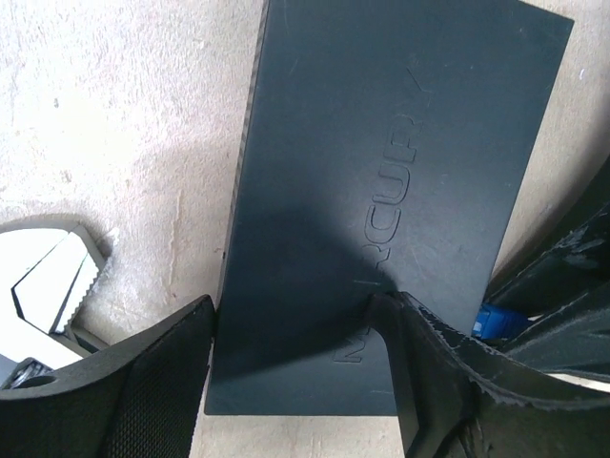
Along the camera's viewing axis, the spot at (294, 392) is 15 cm out.
The distance between the camera and the spot at (167, 151) comes out to 14 cm.
The Euclidean distance from the spot at (199, 387) to the spot at (136, 190) measures 7 cm.
For the spot at (10, 357) versus the spot at (454, 408), the deeper object is the spot at (10, 357).
The spot at (136, 190) has a depth from the camera of 15 cm.
Straight-line distance, the spot at (75, 33) to the spot at (10, 357): 11 cm.
